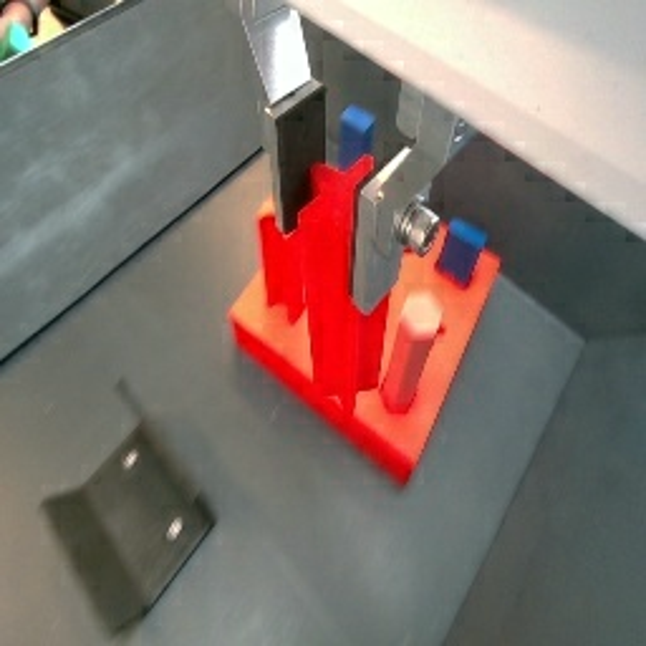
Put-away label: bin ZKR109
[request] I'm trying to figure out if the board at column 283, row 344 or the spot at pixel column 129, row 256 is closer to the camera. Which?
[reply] That would be the board at column 283, row 344.
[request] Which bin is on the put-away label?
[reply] Bin ZKR109
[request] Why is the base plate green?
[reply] It isn't green; it's red-orange.
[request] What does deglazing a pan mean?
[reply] Loosening browned bits with liquid.
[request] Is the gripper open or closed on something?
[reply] The gripper is closed around a red part.
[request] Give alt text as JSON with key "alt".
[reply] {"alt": "A metal gripper holding a red ridged part above a red base with pegs, inside a grey bin"}
